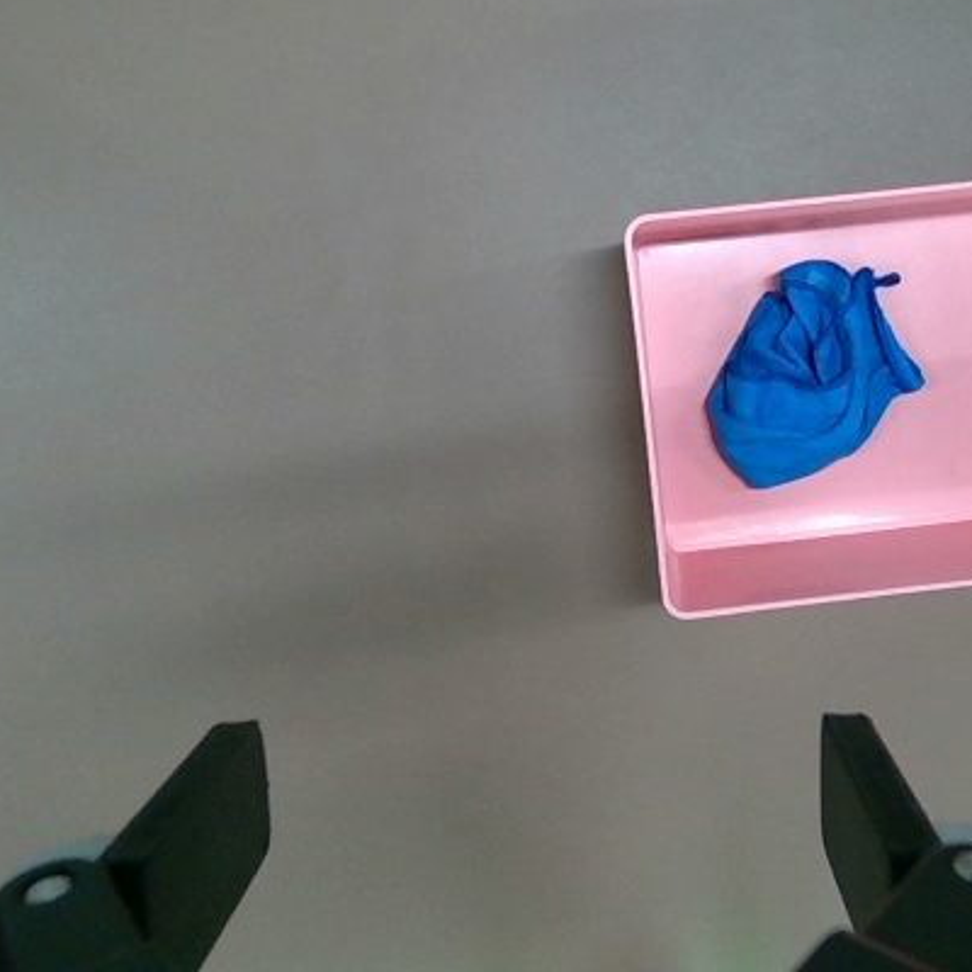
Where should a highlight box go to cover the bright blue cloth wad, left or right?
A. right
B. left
A. right
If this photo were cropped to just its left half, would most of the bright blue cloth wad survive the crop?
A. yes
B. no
B. no
